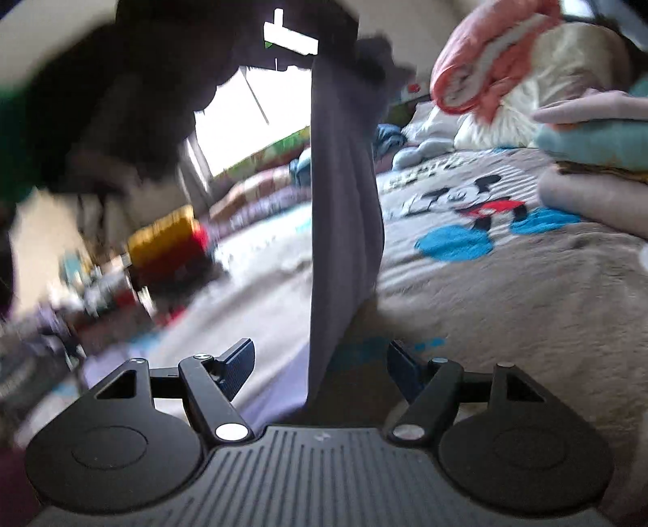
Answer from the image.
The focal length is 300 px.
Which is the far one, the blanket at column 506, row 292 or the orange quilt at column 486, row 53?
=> the orange quilt
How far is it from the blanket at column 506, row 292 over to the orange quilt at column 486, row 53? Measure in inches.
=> 32.7 in
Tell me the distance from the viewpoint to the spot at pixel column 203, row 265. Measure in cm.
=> 69.0 cm
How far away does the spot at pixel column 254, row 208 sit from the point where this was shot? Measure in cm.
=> 155.0 cm
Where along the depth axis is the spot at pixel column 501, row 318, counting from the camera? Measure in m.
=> 0.166 m
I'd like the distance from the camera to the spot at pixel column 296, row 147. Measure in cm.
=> 174.8 cm
